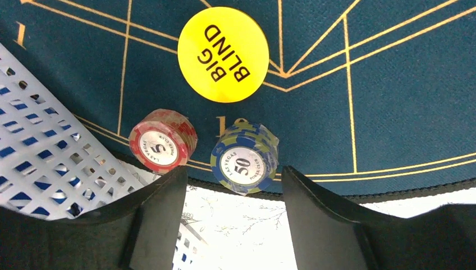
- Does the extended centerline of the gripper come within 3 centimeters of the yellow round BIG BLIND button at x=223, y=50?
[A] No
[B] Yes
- [A] No
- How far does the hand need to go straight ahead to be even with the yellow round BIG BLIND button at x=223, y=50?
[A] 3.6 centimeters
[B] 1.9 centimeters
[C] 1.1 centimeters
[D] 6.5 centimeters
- [A] 3.6 centimeters
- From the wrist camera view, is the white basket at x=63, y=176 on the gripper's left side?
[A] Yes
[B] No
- [A] Yes
